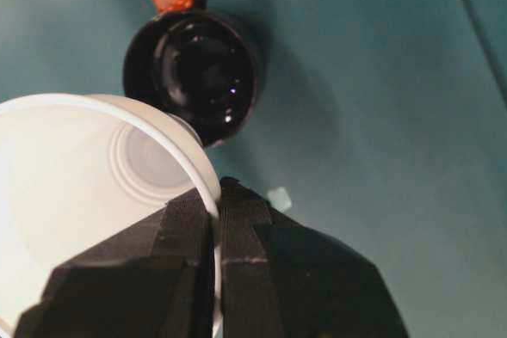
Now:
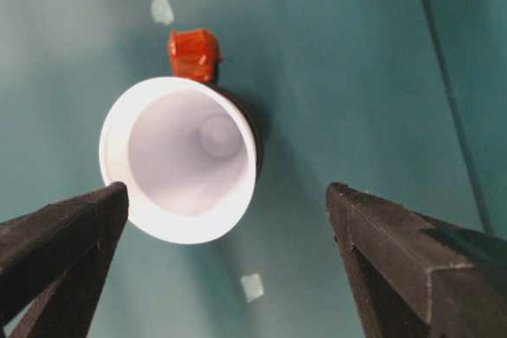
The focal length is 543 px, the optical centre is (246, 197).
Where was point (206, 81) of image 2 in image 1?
[187, 8]
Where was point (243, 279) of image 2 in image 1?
[269, 192]
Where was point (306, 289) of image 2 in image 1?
[332, 195]
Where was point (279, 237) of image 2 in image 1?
[298, 149]
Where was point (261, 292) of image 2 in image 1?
[289, 204]
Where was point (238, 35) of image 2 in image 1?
out of view
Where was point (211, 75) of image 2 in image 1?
[192, 0]
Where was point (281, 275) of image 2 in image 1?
[306, 185]
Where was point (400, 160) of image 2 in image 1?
[410, 50]
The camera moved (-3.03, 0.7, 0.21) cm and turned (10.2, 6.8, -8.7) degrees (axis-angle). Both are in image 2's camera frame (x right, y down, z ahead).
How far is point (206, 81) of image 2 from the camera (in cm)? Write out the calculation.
In image 1: (187, 8)
Lens distortion: small
Corrected for the turn = (187, 8) rotated by (-10.2, -6.8, 8.7) degrees = (146, 97)
Parallax in x = 146 - 206 = -60 px
Pixels from centre = 146 - 246 = -100 px
Depth = (focal length * move right - pixels from centre * move ahead) / parallax = (543 * (-3.03) - (-100) * 0.21) / (-60) = (-1645.29 - (-21)) / (-60) = -1624.29 / (-60) = 27.1 cm
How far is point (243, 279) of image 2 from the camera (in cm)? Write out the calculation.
In image 1: (269, 192)
Lens distortion: small
Corrected for the turn = (269, 192) rotated by (-10.2, -6.8, 8.7) degrees = (197, 288)
Parallax in x = 197 - 243 = -46 px
Pixels from centre = 197 - 246 = -49 px
Depth = (focal length * move right - pixels from centre * move ahead) / parallax = (543 * (-3.03) - (-49) * 0.21) / (-46) = (-1645.29 - (-10.29)) / (-46) = -1635 / (-46) = 35.5 cm
